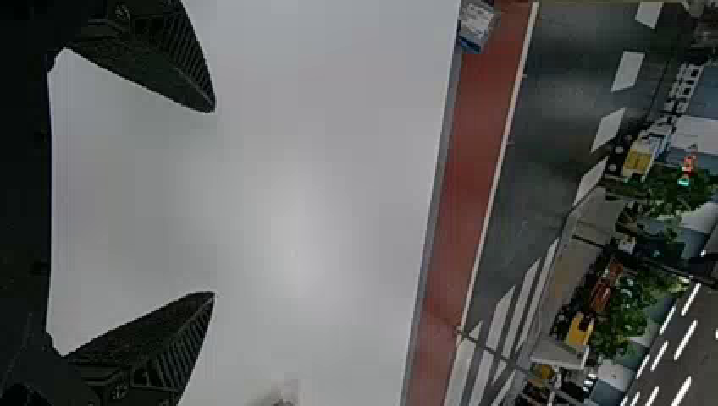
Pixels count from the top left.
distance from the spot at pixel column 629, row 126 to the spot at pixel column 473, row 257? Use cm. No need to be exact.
The direct distance between the spot at pixel column 629, row 126 and the spot at pixel column 473, row 257 works out to 642 centimetres.
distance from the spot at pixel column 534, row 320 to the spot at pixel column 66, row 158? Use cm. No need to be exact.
The direct distance between the spot at pixel column 534, row 320 and the spot at pixel column 66, row 158 works out to 724 centimetres.
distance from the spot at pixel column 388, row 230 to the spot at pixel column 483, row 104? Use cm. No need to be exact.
The direct distance between the spot at pixel column 388, row 230 and the spot at pixel column 483, row 104 works out to 219 centimetres.
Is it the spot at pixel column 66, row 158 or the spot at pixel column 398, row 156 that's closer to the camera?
The spot at pixel column 66, row 158 and the spot at pixel column 398, row 156 differ in depth, and the closer of them is the spot at pixel column 66, row 158.
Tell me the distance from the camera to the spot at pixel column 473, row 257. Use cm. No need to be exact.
From where the picture was taken, the spot at pixel column 473, row 257 is about 318 centimetres away.
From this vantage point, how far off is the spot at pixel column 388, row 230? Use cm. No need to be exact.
The camera is separated from the spot at pixel column 388, row 230 by 47 centimetres.
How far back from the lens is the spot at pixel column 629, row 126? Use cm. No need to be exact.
In camera coordinates, the spot at pixel column 629, row 126 has a depth of 733 centimetres.
